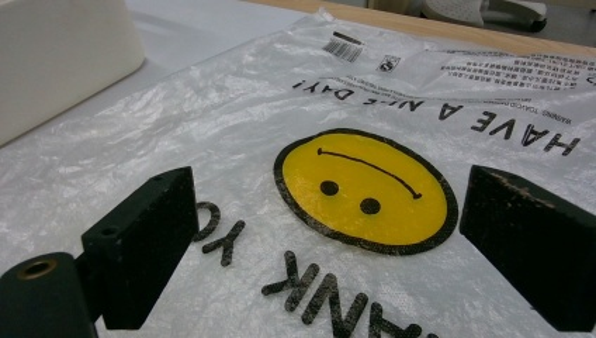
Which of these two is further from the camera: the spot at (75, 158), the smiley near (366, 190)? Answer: the spot at (75, 158)
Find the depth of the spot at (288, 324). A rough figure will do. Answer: Close to 15 cm.
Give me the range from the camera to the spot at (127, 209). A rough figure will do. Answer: About 7 cm.
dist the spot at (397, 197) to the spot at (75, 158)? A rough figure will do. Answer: They're about 25 cm apart.
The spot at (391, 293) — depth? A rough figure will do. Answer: The depth is 15 cm.
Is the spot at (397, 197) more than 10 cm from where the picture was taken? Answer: Yep
